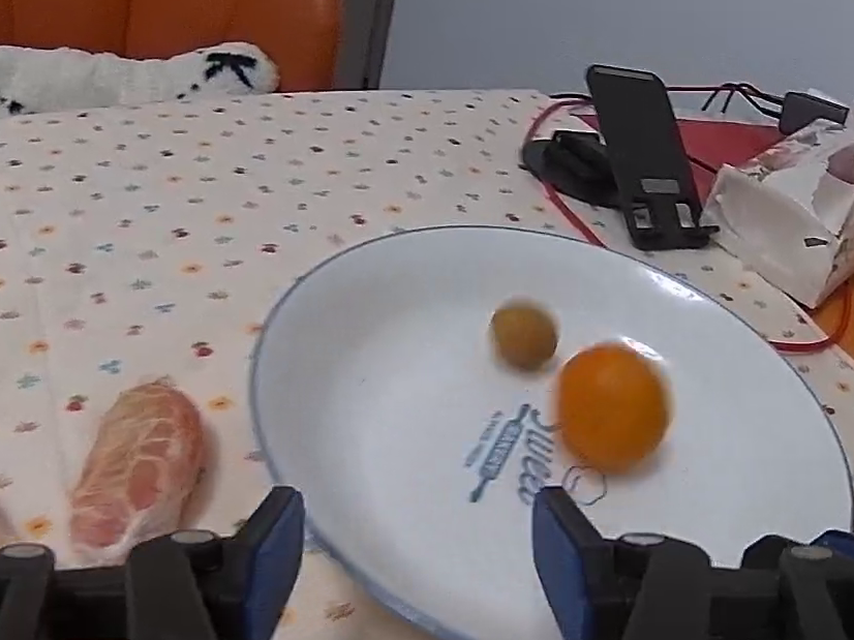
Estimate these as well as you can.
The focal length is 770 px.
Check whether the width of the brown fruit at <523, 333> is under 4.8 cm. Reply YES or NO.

YES

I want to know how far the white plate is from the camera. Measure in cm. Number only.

28.0

